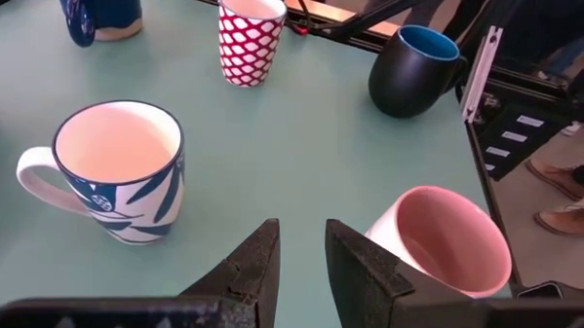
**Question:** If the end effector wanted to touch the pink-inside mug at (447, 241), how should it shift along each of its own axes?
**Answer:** right: 6.0 inches, down: 4.1 inches, forward: 6.4 inches

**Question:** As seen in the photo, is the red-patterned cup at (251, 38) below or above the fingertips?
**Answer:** above

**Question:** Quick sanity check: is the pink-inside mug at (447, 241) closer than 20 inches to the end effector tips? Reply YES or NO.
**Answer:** YES

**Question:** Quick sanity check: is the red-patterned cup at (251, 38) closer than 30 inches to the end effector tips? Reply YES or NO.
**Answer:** YES

